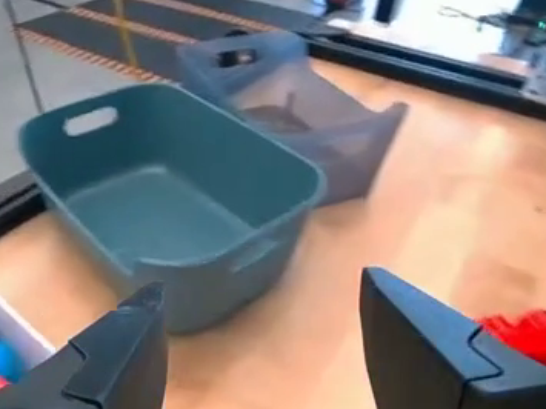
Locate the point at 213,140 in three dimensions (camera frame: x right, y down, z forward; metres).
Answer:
(-0.050, -0.052, 0.408)

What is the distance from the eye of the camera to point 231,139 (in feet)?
1.289

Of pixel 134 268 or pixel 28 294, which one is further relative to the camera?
pixel 28 294

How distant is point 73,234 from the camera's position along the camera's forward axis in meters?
0.349

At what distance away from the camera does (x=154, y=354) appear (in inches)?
3.28

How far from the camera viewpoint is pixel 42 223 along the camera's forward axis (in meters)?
0.388

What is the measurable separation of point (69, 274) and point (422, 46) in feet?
1.948

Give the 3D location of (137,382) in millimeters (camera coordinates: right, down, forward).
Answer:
(-21, 27, 73)

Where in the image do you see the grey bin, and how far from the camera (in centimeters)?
(305, 103), 55.0 centimeters

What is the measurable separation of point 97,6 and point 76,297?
370.1 centimetres

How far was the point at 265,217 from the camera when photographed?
15.40 inches

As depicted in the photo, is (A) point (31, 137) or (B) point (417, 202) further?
(B) point (417, 202)

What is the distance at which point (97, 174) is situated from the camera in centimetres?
42.6

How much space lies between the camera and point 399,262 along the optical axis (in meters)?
0.402

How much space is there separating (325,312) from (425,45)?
52.8cm

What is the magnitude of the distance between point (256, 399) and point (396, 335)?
224mm

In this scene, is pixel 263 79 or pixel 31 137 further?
pixel 263 79

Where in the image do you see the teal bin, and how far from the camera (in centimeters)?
[159,194], 43.2 centimeters

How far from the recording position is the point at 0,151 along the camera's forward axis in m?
1.995
